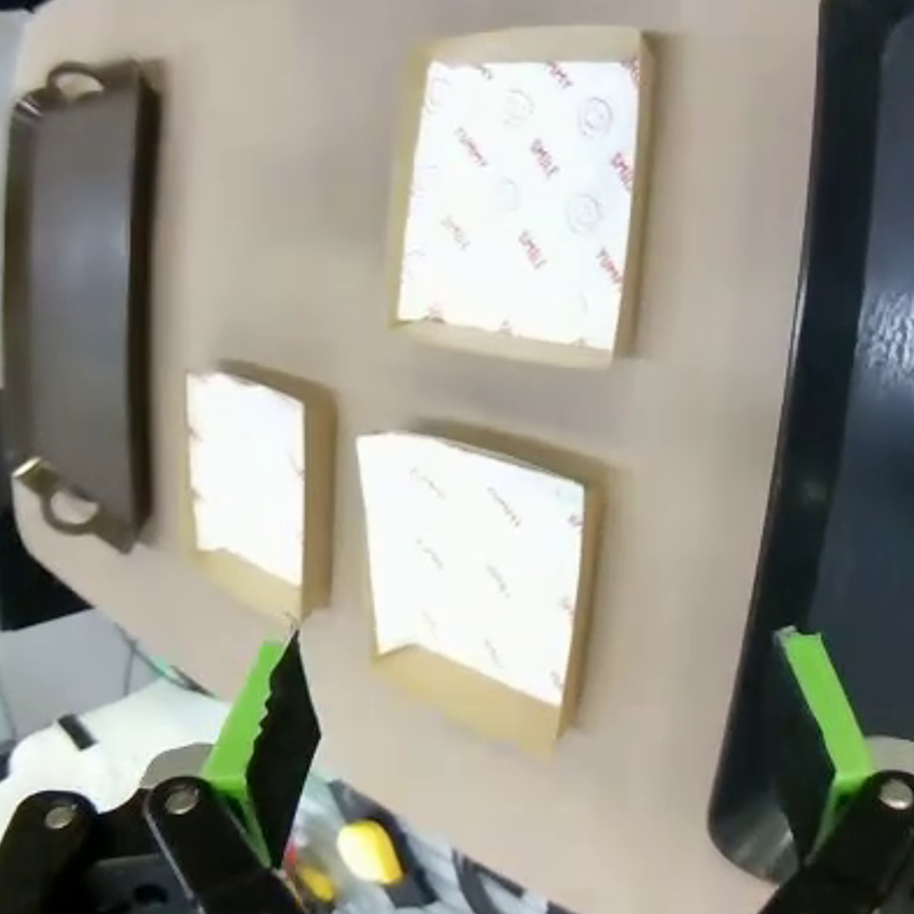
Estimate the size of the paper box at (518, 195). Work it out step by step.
True size ~ 15.7 cm
Opposite edges: (506, 355), (531, 28)
Size in pixels = sqrt((531 - 506)**2 + (355 - 28)**2) = 328 px
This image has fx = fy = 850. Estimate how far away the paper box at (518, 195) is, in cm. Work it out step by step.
Depth = focal length * true size / size in pixels = 850 * 15.7 / 328 = 40.7 cm
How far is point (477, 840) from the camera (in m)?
0.474
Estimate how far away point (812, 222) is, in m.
0.287
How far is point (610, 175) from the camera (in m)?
0.362
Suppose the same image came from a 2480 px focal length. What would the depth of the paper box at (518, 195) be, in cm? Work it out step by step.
Depth = focal length * true size / size in pixels = 2480 * 15.7 / 328 = 118.7 cm
